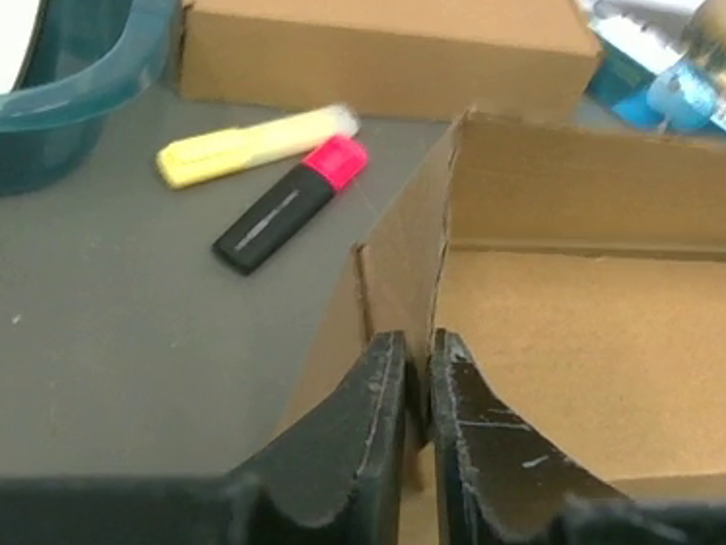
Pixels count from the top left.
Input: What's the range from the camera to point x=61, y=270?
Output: 35.8 cm.
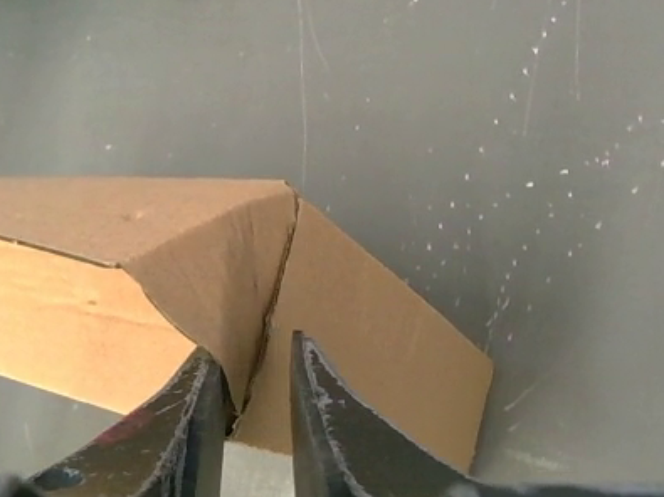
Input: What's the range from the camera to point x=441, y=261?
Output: 32.9 cm.
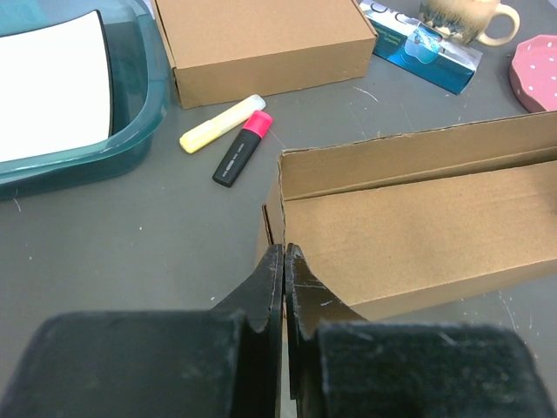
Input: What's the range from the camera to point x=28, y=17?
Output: 39.7 cm.
